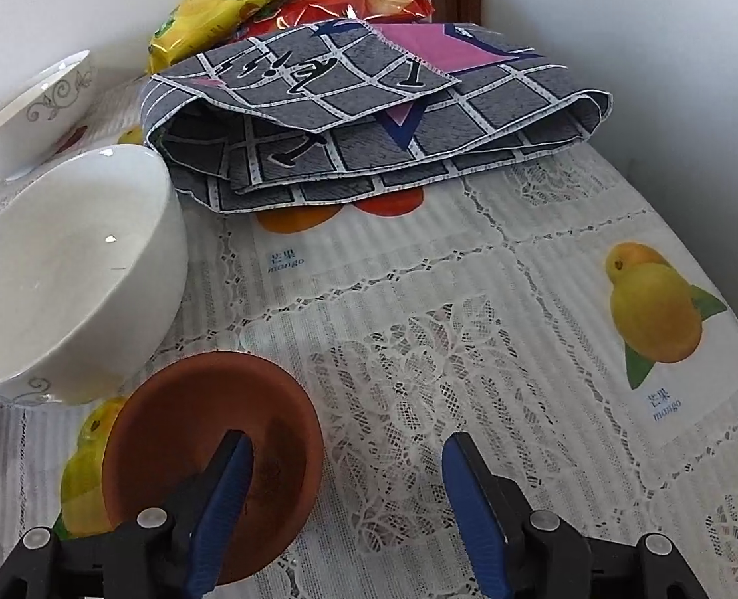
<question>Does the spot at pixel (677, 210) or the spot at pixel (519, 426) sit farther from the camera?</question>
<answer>the spot at pixel (677, 210)</answer>
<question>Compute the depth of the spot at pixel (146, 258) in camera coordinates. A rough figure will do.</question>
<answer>4 inches</answer>
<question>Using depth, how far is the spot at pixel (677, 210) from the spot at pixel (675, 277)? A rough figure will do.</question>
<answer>8 inches</answer>
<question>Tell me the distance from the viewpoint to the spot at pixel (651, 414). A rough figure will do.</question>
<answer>5 inches</answer>
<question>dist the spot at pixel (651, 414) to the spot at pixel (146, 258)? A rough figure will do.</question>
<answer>7 inches</answer>
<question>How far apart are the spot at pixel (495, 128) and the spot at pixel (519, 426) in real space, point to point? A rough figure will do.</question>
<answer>6 inches</answer>
